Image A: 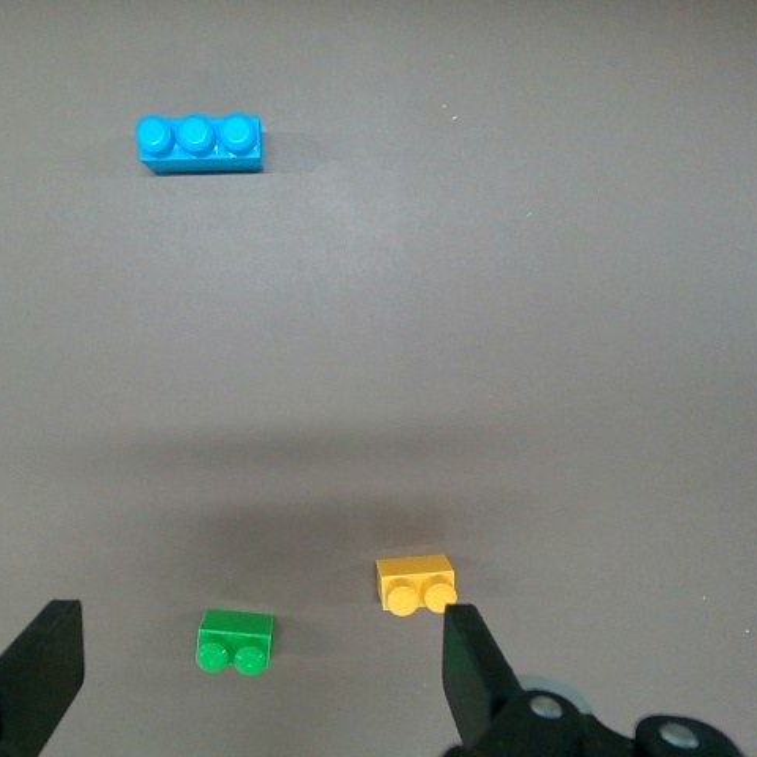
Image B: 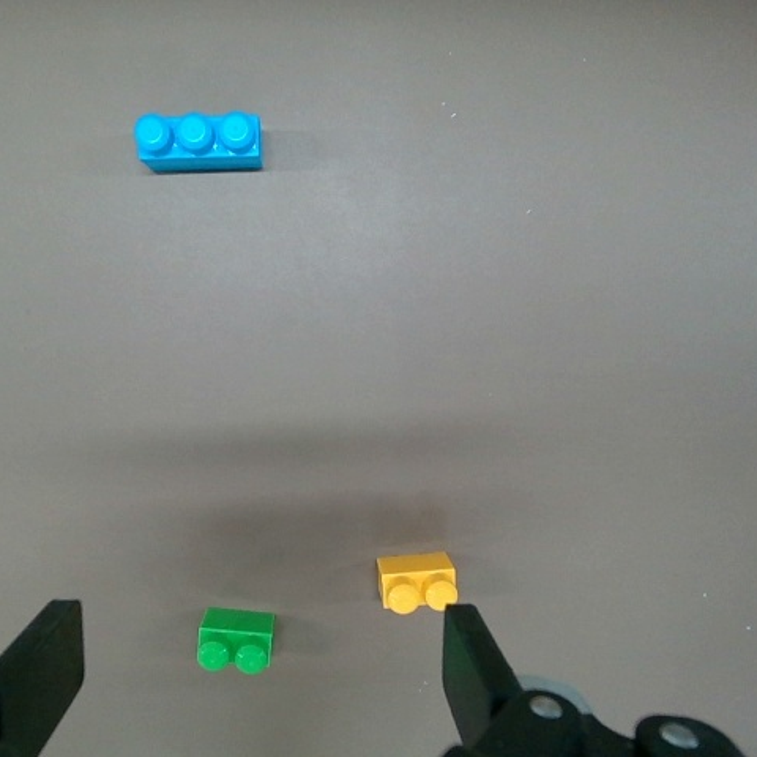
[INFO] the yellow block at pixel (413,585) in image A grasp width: 0.065 m.
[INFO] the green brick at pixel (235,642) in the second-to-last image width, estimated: 0.063 m.
